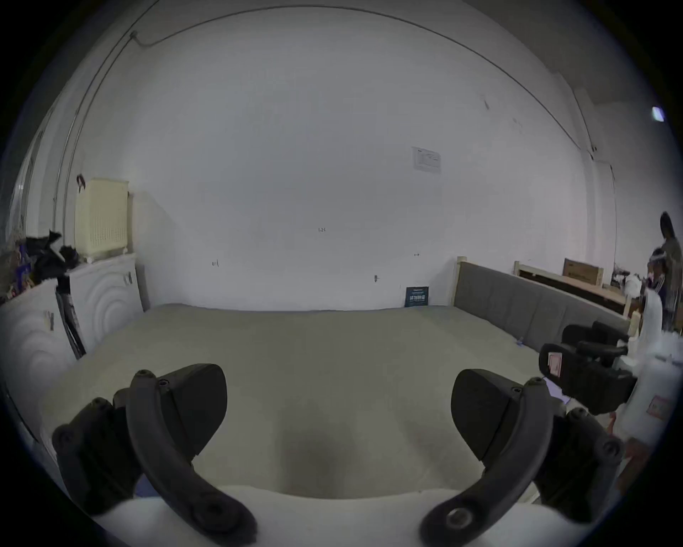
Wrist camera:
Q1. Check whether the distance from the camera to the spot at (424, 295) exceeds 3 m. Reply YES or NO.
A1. NO

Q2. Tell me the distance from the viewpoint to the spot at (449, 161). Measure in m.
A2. 1.138 m

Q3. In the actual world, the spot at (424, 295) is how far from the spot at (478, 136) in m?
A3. 1.363 m

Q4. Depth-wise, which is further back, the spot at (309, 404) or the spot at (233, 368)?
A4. the spot at (233, 368)

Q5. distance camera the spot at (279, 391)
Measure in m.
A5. 0.512 m

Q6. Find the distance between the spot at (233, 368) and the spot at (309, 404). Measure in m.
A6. 0.298 m

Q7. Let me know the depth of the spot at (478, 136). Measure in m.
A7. 1.114 m

